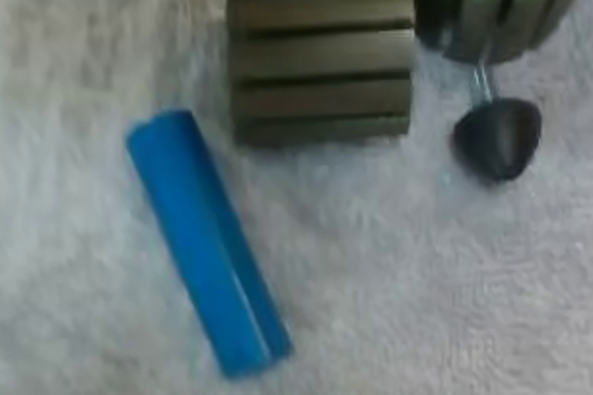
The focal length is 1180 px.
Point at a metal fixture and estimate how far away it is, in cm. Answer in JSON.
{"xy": [321, 30], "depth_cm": 25.4}
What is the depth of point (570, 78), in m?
0.281
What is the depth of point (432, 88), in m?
0.286
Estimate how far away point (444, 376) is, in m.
0.277
